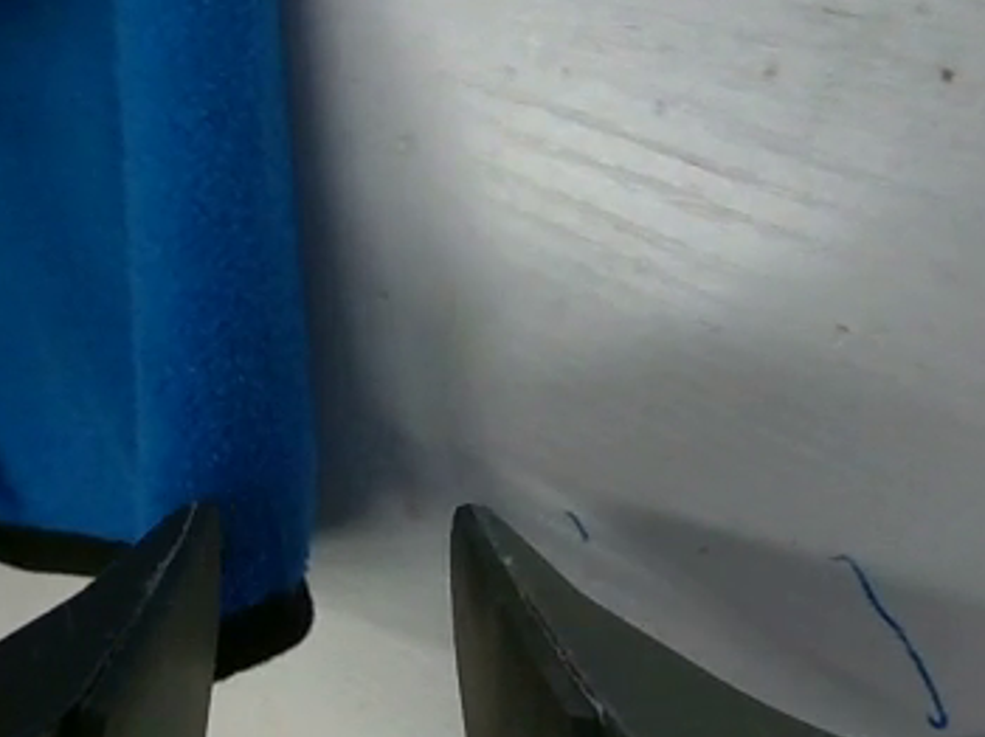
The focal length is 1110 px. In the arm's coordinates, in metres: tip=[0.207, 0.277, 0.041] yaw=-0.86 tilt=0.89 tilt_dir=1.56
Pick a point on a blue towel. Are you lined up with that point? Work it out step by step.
Blue towel: at (49, 119)
Going straight down, the gripper lands at: (478, 461)
Offset right in the picture ≈ -0.082 m
Offset up in the picture ≈ 0.048 m
Picture right, in the arm's axes = (cos(yaw), sin(yaw)) = (cos(-0.86), sin(-0.86)) = (0.652, -0.758)
Picture up, in the arm's axes = (-sin(yaw), cos(yaw)) = (0.758, 0.652)
Move = offset right * picture right + offset up * picture up = -0.082 * (0.652, -0.758) + 0.048 * (0.758, 0.652) = (-0.017, 0.093) m
Target = tip + move = (0.207, 0.277) + (-0.017, 0.093) = (0.190, 0.370) m
Length of the move = sqrt((-0.017)^2 + 0.093^2) = 0.095 m
Lined up (within 0.02 m)? 0.095 >= 0.02, so no
